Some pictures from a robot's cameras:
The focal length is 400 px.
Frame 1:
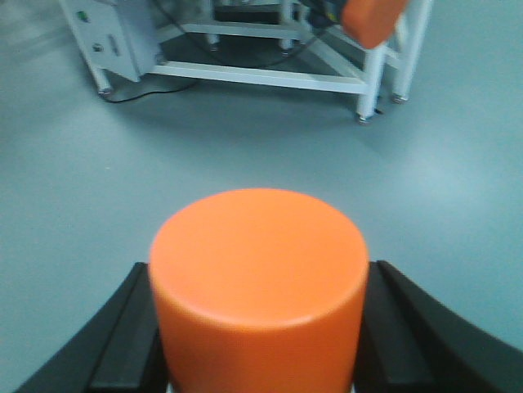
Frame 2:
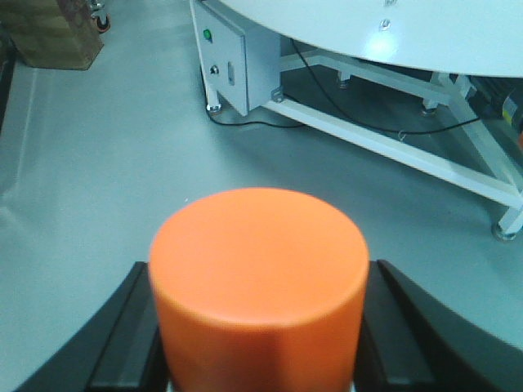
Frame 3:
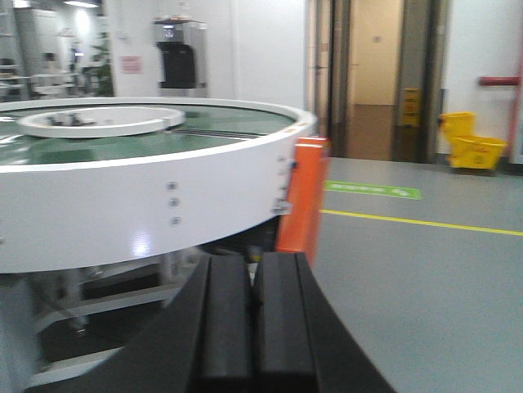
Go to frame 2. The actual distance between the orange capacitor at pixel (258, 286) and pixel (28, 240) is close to 139.8 cm.
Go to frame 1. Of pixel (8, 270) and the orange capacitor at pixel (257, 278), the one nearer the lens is the orange capacitor at pixel (257, 278).
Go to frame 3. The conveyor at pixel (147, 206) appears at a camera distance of 90.1 cm.
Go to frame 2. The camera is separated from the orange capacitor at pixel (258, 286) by 7.4 cm.
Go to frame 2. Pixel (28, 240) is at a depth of 126.1 cm.
